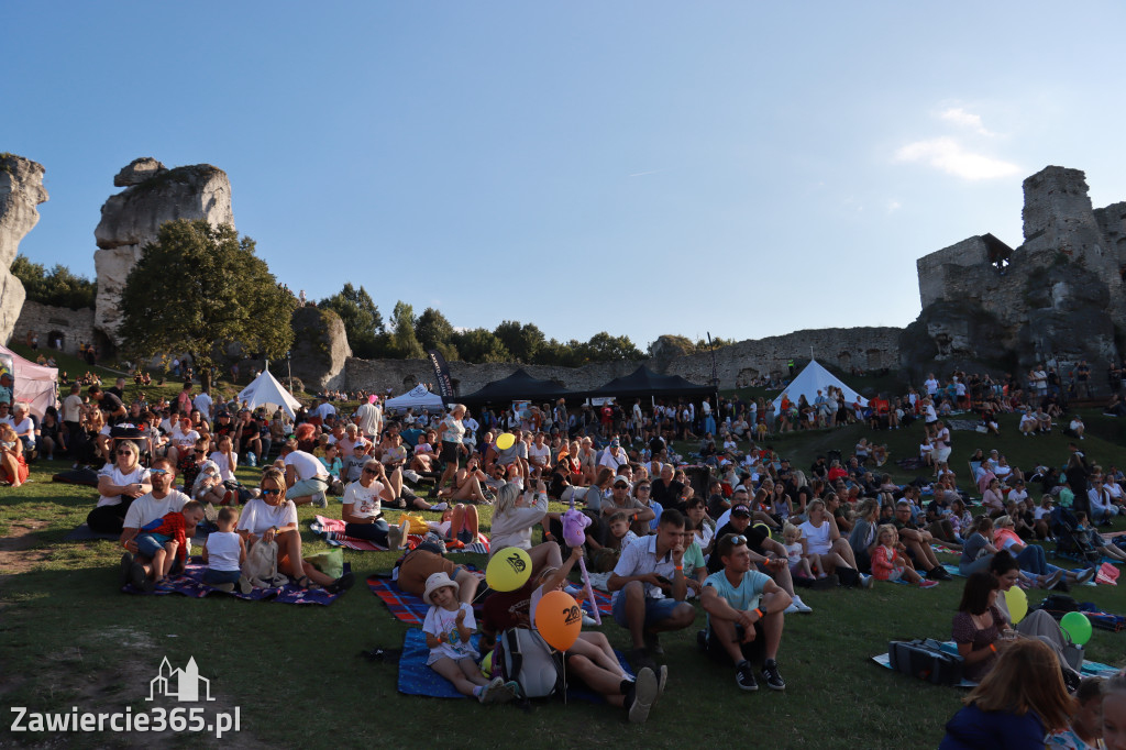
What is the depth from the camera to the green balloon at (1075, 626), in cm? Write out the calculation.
Opposite edges: (1075, 611), (1075, 645)
Real size across the line of sight: about 28.4 cm
Apparent size = 645 - 611 = 34 px
Focal length: about 680 px
Distance from the camera = focal length * real size / apparent size = 680 * 28.4 / 34 = 568.0 cm
